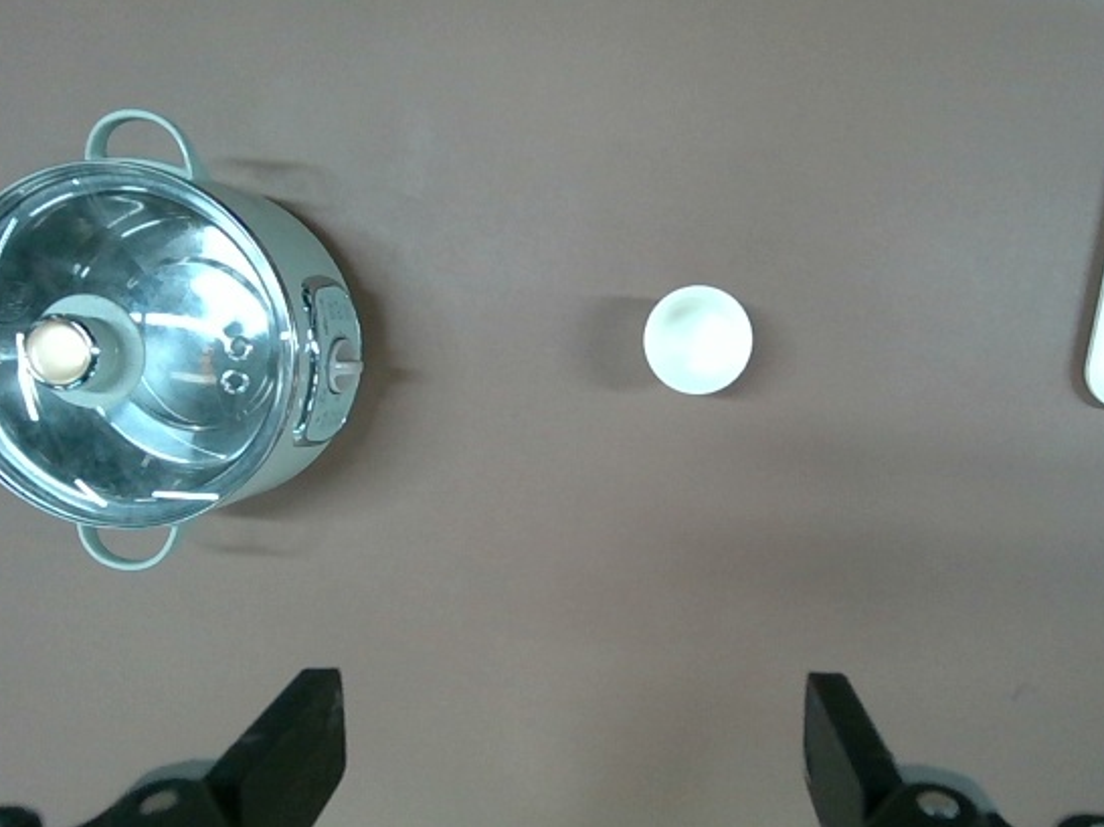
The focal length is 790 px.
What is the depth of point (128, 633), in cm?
67.6
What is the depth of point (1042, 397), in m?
0.646
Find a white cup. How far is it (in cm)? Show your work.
Position in the image: (700, 328)
Edges: (644, 339), (751, 339)
Size in pixels = 751 - 644 = 107 px
Physical size ≈ 7.7 cm
Depth = focal length × physical size / size in pixels = 790 × 7.7 / 107 = 56.9 cm
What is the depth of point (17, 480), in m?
0.528
